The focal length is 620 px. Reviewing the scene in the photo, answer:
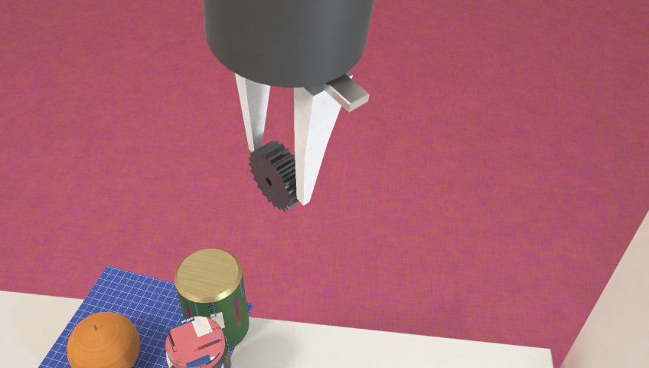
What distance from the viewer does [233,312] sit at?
26.87 inches

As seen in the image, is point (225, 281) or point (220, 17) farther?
point (225, 281)

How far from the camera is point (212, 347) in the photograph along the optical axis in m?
0.594

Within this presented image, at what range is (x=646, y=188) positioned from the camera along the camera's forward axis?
6.163ft

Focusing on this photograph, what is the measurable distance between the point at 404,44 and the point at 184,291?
195.5cm

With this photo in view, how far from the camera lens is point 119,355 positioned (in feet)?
2.174

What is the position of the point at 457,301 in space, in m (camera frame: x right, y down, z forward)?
(0.341, 0.301, 1.580)

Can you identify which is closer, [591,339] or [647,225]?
[647,225]

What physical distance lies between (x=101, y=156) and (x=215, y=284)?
143.3cm

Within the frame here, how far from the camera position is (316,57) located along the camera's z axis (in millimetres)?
283

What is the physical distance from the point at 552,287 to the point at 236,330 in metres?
1.147

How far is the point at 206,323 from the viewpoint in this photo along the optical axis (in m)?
0.613

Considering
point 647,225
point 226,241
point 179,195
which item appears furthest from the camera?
point 179,195

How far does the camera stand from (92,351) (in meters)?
0.653

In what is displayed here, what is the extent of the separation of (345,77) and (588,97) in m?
2.124

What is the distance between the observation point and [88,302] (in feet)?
2.539

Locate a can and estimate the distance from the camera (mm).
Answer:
(214, 291), 655 mm

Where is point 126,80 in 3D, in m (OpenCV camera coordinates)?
(-0.721, -0.378, 2.242)
